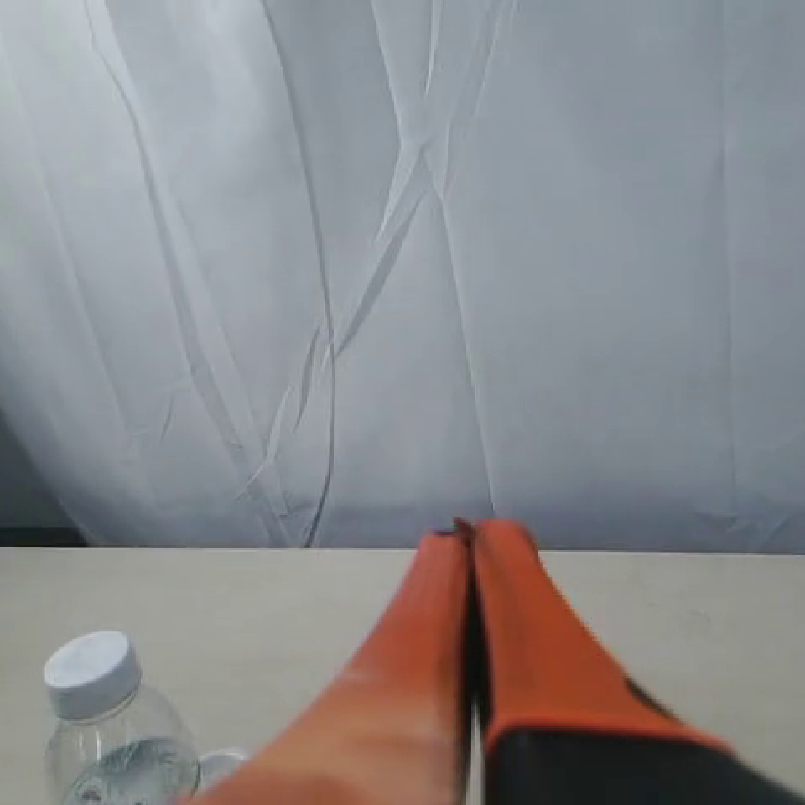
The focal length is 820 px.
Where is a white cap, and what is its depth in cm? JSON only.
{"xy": [93, 671], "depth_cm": 37.9}
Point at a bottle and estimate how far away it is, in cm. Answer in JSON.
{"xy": [119, 750], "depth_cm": 38.7}
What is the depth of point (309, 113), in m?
0.734
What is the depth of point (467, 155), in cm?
72.0
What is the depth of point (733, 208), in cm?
69.0
